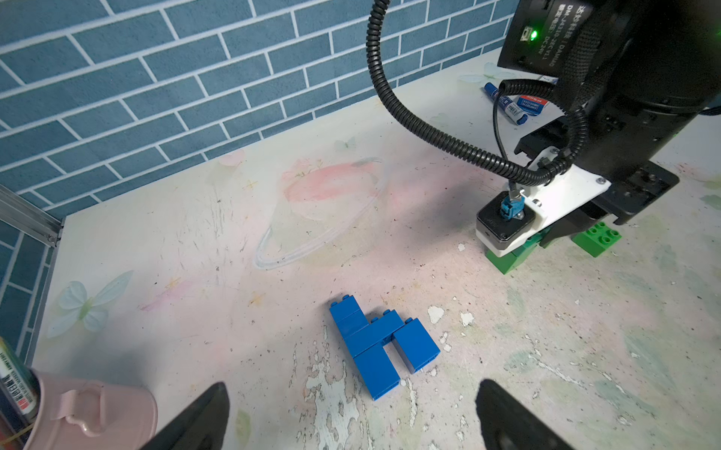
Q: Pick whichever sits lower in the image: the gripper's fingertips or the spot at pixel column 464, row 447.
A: The spot at pixel column 464, row 447.
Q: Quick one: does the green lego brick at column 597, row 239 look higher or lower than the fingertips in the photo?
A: Higher.
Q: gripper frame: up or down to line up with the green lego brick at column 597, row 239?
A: Down.
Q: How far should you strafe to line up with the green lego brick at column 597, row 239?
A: Right 298 millimeters.
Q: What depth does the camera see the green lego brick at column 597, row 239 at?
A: 308 millimeters.
